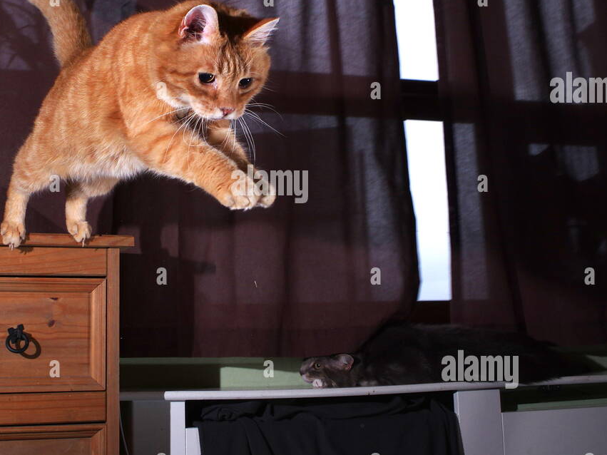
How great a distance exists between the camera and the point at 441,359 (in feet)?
6.27

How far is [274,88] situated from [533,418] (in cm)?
115

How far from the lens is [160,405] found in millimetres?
1782

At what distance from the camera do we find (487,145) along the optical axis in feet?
6.99

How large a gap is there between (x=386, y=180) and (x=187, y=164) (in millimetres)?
748

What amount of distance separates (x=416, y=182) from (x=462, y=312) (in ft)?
1.32

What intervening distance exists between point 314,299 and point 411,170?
0.50 meters

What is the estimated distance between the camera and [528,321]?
2.09 metres

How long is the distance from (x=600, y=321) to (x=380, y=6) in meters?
1.17

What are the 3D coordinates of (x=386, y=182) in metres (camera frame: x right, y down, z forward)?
(0.24, -0.13, 2.03)

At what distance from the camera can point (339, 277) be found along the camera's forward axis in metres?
1.97

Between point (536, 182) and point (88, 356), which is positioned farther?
point (536, 182)

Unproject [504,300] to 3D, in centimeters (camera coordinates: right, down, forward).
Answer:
(59, 21, 207)

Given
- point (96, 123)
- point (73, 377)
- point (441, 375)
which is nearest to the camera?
point (73, 377)

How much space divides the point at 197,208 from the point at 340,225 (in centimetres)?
41

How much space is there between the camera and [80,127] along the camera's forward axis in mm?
1603

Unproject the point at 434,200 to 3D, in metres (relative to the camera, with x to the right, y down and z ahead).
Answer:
(0.39, -0.08, 2.10)

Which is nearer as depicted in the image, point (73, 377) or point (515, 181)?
point (73, 377)

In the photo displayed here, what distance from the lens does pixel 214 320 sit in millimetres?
1851

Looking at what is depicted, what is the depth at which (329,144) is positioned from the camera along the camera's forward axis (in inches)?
78.7

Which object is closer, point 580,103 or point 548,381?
point 548,381

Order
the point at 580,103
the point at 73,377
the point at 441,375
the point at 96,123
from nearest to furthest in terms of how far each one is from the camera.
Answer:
the point at 73,377, the point at 96,123, the point at 441,375, the point at 580,103

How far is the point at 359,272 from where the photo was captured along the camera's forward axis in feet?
6.51
